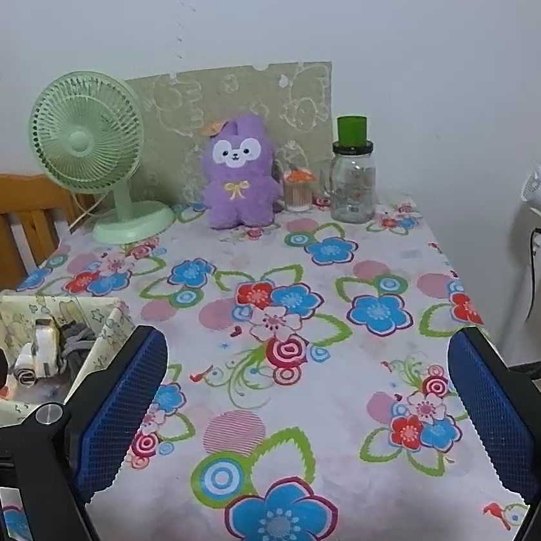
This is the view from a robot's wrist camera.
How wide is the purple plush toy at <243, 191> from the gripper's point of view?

12.8 cm

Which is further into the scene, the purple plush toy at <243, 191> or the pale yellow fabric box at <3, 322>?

the purple plush toy

